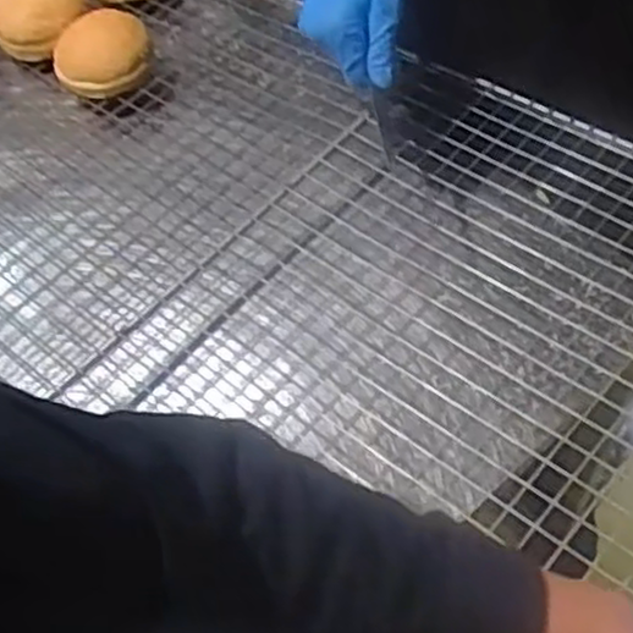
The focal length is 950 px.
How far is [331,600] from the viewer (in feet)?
1.378

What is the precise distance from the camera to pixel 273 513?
1.382 ft

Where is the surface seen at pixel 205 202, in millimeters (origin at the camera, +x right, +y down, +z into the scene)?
(-98, -101, 840)

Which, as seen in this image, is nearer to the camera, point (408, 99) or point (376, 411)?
point (376, 411)

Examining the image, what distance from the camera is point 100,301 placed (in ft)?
2.567

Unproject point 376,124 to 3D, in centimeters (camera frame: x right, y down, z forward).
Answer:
(5.3, -17.0, 83.2)

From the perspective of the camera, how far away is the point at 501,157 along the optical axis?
2.616ft

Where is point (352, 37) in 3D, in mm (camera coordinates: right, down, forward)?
(29, -222, 746)

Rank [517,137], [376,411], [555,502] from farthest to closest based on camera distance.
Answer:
[517,137]
[376,411]
[555,502]

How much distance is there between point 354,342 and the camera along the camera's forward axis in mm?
743

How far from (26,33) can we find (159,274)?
1.026 ft

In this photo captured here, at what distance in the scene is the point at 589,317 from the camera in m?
0.696

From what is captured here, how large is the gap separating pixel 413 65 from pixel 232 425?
1.730 feet

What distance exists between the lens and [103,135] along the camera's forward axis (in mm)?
885

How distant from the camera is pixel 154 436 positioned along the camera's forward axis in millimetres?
417

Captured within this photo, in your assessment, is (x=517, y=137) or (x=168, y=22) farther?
(x=168, y=22)

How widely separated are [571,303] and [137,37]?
0.478 metres

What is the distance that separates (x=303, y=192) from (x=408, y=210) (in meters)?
0.092

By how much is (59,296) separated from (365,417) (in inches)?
11.07

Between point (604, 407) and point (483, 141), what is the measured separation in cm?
27.0

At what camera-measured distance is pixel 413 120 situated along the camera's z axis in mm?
827

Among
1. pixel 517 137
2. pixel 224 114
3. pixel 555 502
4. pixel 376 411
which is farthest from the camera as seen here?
pixel 224 114

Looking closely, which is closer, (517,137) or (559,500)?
(559,500)
